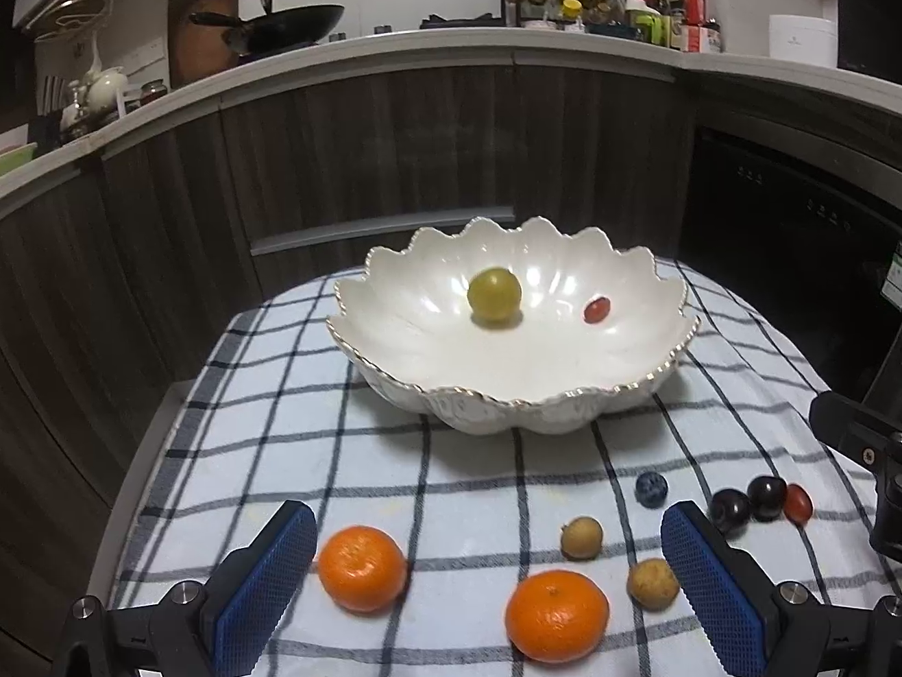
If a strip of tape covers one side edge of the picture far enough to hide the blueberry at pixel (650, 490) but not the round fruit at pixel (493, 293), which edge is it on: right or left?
Right.
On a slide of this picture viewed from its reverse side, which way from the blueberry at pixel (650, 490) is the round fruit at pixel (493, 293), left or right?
Right.
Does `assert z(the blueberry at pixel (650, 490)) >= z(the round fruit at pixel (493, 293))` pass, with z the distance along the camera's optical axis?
No.
